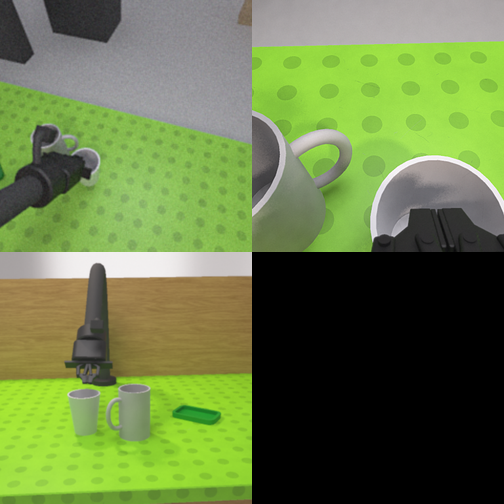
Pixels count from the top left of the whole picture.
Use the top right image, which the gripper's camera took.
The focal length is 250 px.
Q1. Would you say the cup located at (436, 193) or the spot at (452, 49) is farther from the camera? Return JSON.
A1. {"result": "spot at (452, 49)"}

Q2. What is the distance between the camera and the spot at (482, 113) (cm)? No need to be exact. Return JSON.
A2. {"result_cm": 28}

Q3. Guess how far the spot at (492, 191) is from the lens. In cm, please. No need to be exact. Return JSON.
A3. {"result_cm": 14}

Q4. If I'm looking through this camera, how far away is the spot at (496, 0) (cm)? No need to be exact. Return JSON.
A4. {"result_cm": 150}

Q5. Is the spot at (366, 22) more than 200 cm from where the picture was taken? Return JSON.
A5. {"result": false}

